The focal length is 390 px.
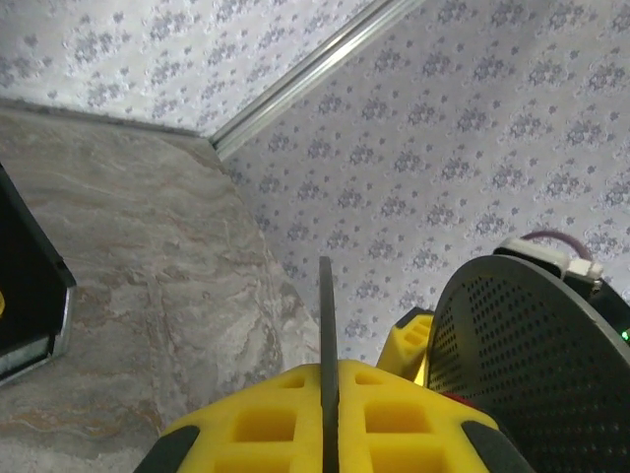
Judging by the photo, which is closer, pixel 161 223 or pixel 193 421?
pixel 193 421

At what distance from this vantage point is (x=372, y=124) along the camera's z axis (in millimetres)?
725

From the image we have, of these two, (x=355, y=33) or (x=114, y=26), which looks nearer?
(x=114, y=26)

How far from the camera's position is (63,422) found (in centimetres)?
30.6

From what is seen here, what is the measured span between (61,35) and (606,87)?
2.451ft

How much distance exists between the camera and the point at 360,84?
2.360ft

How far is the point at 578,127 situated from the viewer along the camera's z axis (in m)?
0.62

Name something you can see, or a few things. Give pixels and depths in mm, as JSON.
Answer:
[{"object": "black box", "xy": [30, 296], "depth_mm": 292}]

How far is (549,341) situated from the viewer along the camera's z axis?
11.6cm

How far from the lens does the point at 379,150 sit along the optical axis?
2.388 ft

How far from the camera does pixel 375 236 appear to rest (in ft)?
2.48

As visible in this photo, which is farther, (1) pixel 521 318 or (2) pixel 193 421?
(1) pixel 521 318

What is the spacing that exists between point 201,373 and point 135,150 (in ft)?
1.08

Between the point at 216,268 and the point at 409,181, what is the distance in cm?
38.3

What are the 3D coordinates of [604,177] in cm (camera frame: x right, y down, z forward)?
(46.3, -9.6, 61.9)

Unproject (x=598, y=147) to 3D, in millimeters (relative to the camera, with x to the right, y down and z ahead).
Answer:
(450, -145, 616)

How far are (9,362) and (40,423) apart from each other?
0.06 m

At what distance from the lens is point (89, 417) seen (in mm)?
323
